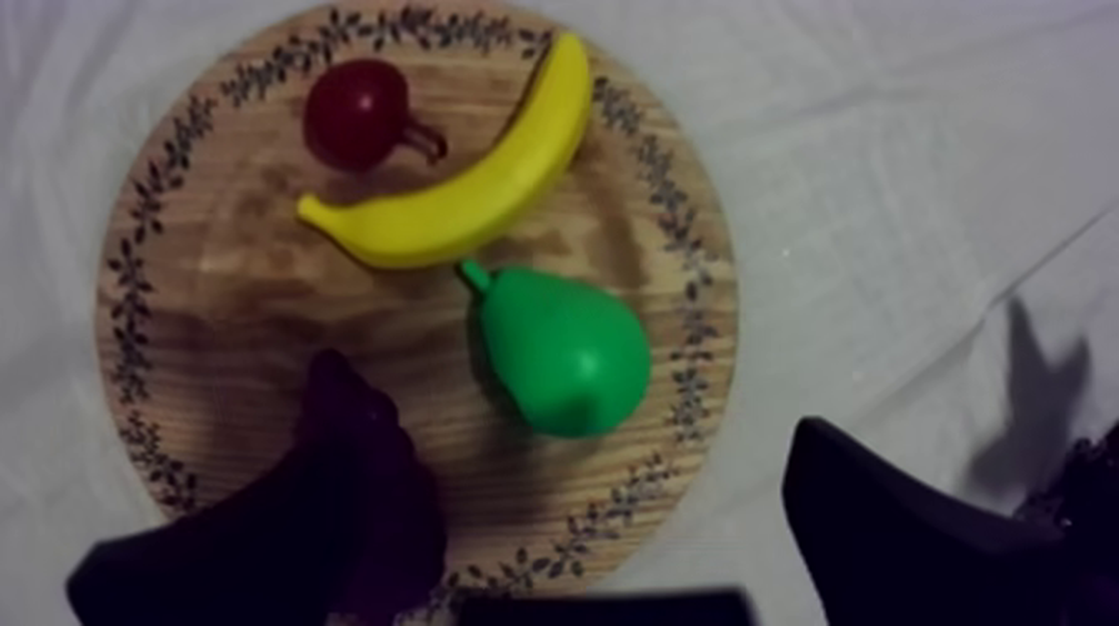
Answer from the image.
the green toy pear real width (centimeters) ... 6.4
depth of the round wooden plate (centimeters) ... 28.2
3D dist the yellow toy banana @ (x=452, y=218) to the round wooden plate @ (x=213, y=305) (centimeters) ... 12.8
